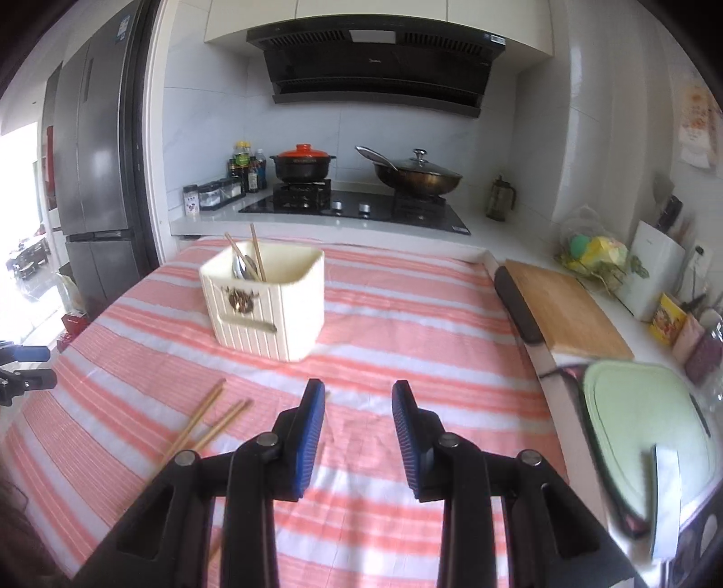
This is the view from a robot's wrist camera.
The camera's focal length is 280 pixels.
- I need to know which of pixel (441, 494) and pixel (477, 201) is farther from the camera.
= pixel (477, 201)
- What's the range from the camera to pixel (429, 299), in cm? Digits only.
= 54.9
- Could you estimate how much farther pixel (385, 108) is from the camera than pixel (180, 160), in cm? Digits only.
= 23.4
